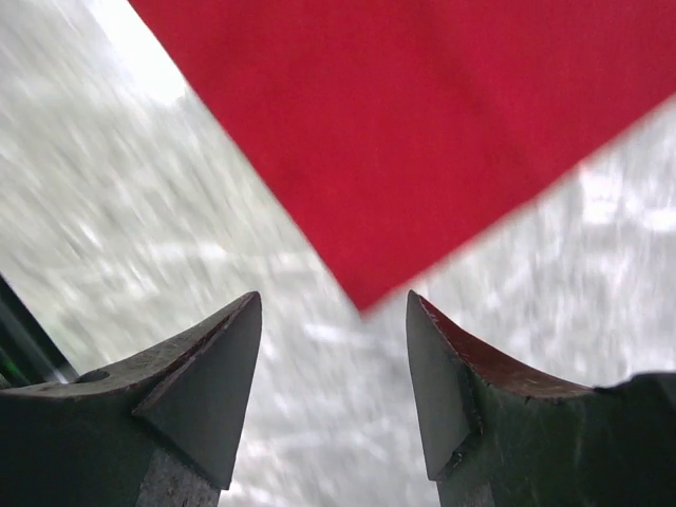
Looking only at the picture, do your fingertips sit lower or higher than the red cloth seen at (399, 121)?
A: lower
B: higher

A: lower

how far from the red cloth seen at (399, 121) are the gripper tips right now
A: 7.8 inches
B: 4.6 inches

B: 4.6 inches

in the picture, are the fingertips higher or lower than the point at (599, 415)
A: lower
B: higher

B: higher

